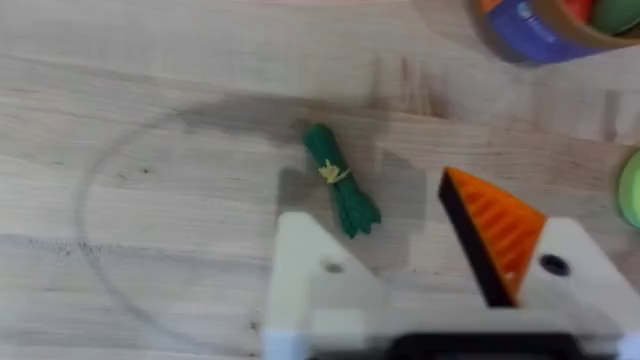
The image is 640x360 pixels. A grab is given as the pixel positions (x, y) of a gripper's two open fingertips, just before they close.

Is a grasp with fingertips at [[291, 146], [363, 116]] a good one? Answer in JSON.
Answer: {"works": false, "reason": "slips"}

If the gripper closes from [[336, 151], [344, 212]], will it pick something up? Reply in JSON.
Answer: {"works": false, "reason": "too_narrow"}

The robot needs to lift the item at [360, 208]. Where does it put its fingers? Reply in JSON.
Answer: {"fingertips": [[313, 189], [362, 168]]}

